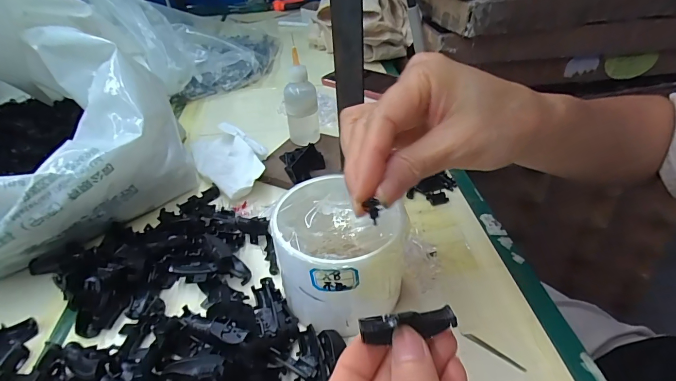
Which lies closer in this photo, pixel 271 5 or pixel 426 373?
pixel 426 373

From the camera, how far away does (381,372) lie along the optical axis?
0.542 feet

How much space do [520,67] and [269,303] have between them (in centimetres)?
57.0

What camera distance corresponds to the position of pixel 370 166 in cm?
17.9

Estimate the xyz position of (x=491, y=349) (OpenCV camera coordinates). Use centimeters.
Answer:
(9.7, 10.0, 23.5)

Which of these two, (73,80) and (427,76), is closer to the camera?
(427,76)

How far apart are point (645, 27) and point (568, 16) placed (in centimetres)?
16.3

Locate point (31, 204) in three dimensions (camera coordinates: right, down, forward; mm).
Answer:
(-207, 10, 250)

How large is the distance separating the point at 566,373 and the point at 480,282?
7.6cm

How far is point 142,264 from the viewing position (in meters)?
0.266

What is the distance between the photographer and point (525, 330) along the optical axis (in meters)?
0.247

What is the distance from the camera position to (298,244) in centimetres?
21.6

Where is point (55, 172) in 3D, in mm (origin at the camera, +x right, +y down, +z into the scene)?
(-199, -12, 260)

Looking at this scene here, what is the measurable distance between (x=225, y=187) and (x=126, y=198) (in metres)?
0.083

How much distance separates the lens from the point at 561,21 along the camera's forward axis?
57.8 cm

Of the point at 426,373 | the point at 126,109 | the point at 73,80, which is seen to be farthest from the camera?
the point at 73,80

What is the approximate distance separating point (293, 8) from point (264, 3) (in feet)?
0.387

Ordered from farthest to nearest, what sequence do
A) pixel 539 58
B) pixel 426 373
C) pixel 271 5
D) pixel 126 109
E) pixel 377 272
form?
pixel 271 5
pixel 539 58
pixel 126 109
pixel 377 272
pixel 426 373

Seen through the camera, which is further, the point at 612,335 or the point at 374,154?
the point at 612,335

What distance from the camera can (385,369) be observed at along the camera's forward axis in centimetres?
16.6

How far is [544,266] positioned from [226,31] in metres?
0.821

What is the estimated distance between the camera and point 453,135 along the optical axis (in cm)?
18.9

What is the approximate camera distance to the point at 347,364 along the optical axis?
16.3cm
